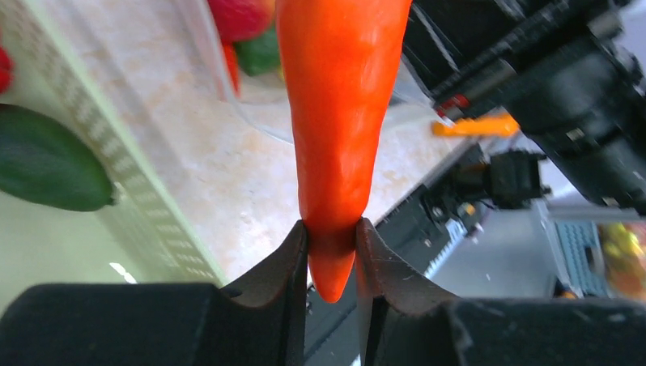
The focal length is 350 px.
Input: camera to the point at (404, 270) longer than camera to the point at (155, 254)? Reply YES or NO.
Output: NO
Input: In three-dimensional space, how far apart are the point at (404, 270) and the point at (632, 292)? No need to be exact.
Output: 6 centimetres
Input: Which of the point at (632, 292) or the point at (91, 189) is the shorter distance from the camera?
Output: the point at (632, 292)
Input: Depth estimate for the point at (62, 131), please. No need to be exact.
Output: 25 centimetres
